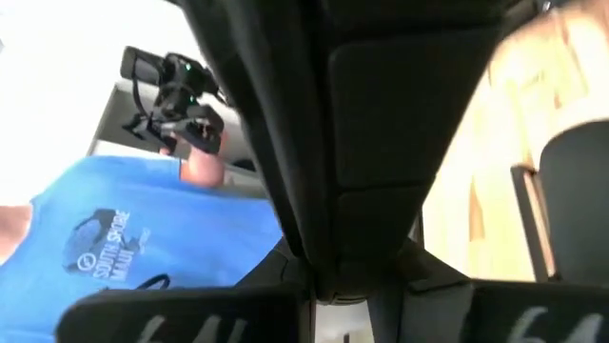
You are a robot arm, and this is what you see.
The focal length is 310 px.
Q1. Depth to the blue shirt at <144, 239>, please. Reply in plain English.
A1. It's about 74.2 centimeters away.

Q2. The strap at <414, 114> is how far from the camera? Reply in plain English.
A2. The depth is 4.5 centimeters.

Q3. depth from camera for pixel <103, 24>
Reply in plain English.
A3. Roughly 268.1 centimeters.

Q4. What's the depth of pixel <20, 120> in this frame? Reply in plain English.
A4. Somewhere near 248.1 centimeters.

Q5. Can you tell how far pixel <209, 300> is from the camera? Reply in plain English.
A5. I'd say 3.5 centimeters.

